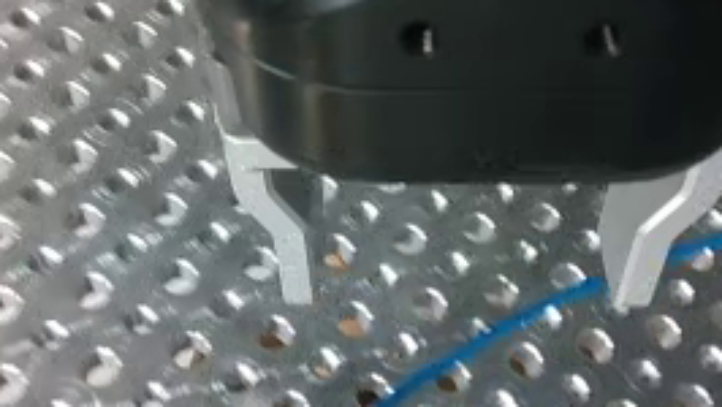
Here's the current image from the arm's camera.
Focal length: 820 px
**At which pixel can you see the perforated table, and how far away, in cm? If it isn't there, say absent.**
<28, 158>, 22.0 cm

**Report the depth value at the point at <362, 375>.**
19.9 cm

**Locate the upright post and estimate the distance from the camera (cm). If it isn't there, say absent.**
absent

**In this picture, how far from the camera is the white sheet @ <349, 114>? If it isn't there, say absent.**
absent

**distance from camera to the point at <232, 196>?**
22.1 cm

